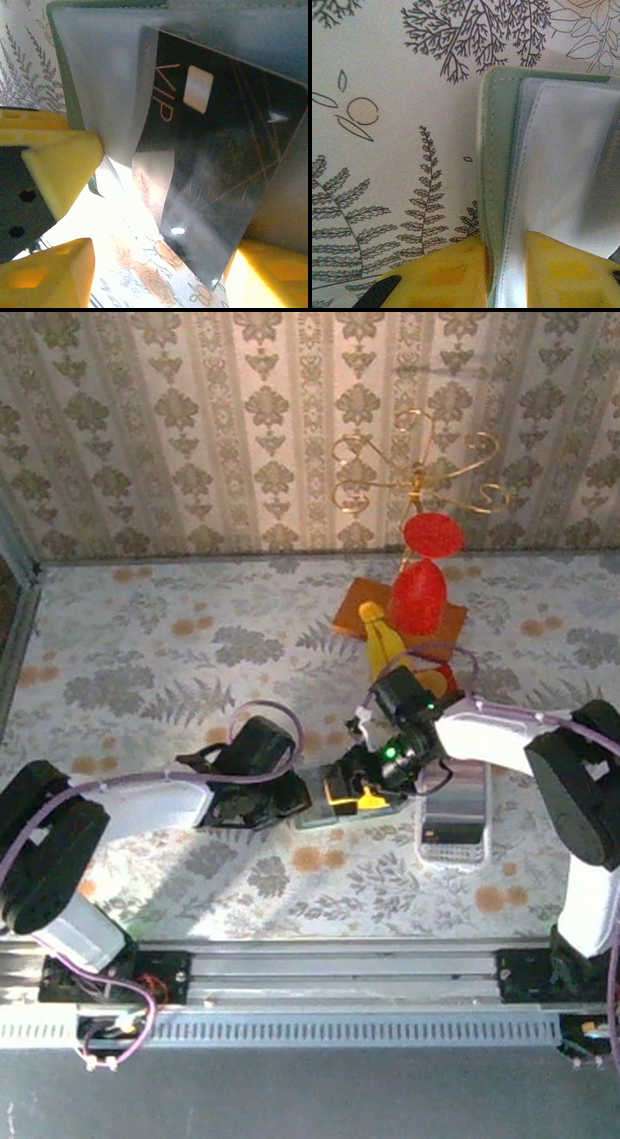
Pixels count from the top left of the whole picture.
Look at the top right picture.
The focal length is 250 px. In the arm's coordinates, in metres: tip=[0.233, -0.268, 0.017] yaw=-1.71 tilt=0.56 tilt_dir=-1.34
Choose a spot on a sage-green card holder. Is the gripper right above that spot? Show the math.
Sage-green card holder: at (494, 160)
Spot straight below the gripper: (505, 245)
Offset right in the picture ≈ -0.005 m
Offset up in the picture ≈ 0.035 m
Picture right, in the arm's axes = (cos(yaw), sin(yaw)) = (cos(-1.71), sin(-1.71)) = (-0.139, -0.990)
Picture up, in the arm's axes = (-sin(yaw), cos(yaw)) = (0.990, -0.139)
Move = offset right · picture right + offset up · picture up = -0.005 · (-0.139, -0.990) + 0.035 · (0.990, -0.139) = (0.035, 0.000) m
Target = tip + move = (0.233, -0.268) + (0.035, 0.000) = (0.268, -0.268) m
Distance to move = √(0.035² + 0.000²) = 0.035 m
Lined up (within 0.02 m)? 0.035 ≥ 0.02, so no
